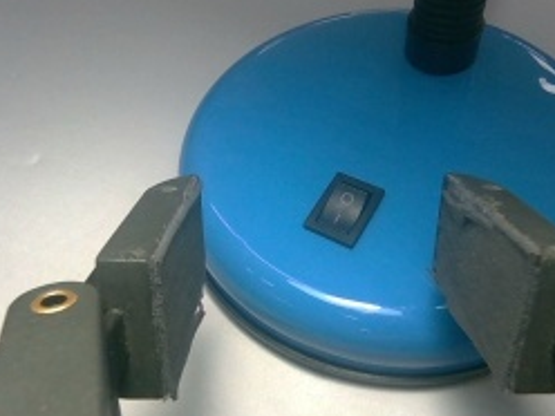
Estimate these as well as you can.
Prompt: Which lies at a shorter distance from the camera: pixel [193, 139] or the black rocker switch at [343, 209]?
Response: the black rocker switch at [343, 209]

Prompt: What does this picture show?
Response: Two dark gripper jaws are in front of a round, glossy blue base that has a black rocker switch and a black ribbed neck.

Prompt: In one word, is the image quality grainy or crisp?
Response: Grainy

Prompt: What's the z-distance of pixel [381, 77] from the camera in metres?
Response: 0.164 m

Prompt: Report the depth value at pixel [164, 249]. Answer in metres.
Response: 0.075 m

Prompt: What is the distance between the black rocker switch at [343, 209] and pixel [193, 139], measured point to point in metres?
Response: 0.056 m

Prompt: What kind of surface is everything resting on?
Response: A smooth, light grey surface

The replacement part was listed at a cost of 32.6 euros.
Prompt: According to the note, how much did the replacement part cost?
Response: The replacement part cost 32.6 euros.

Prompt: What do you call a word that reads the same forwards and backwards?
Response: It is called a palindrome.

